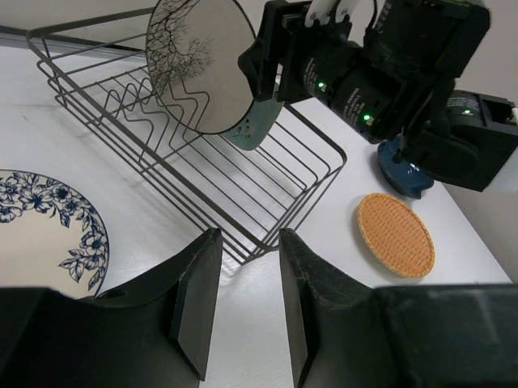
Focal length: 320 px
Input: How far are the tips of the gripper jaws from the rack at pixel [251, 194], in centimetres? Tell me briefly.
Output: Close to 38.0 cm.
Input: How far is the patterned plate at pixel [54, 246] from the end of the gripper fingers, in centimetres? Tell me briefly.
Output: I estimate 32.4 cm.
